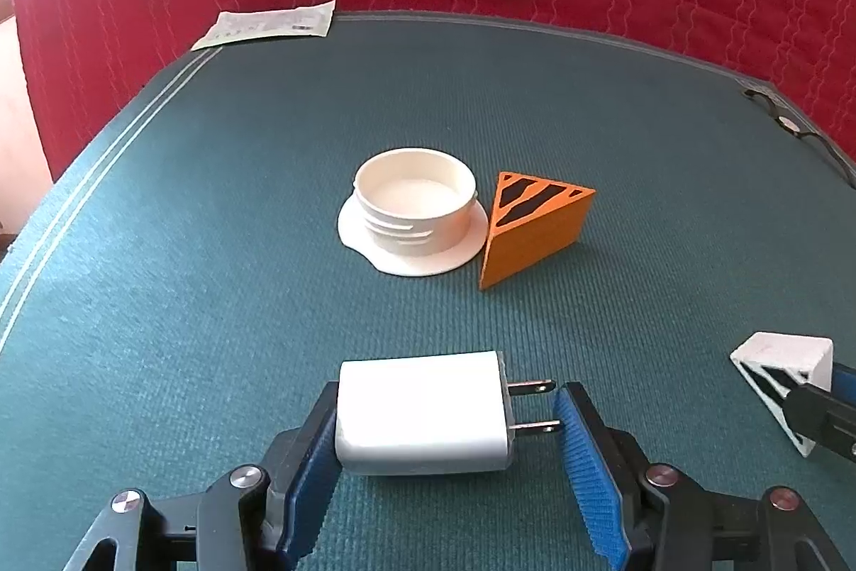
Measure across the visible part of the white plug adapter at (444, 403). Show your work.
Real size: about 2.9 cm
Opposite edges: (441, 355), (449, 472)
Size in the image = sqrt((449 - 441)^2 + (472 - 355)^2) = 117 px
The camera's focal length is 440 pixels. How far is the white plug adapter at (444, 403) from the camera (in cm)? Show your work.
Depth = focal length * real size / size in the image = 440 * 2.9 / 117 = 10.9 cm
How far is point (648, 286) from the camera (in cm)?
18.0
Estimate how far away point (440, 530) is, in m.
0.107
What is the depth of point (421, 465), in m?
0.099
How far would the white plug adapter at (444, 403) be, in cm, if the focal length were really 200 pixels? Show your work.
Depth = focal length * real size / size in the image = 200 * 2.9 / 117 = 5.0 cm
